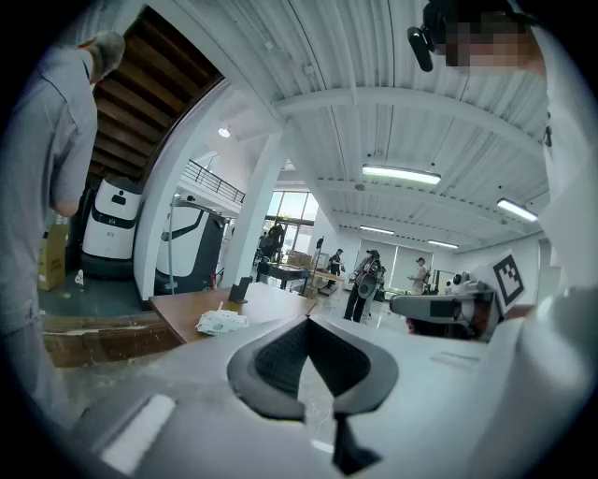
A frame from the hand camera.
In this photo, of the spot at <232, 120> and the pack near <221, 324>, the more distant one is the spot at <232, 120>.
From the lens, the spot at <303, 139> is about 1.97 m away.
The spot at <233, 196> and the spot at <198, 304> differ in depth, and the closer of them is the spot at <198, 304>.
The estimated depth of the spot at <251, 159> from the camera is 6.52 m.
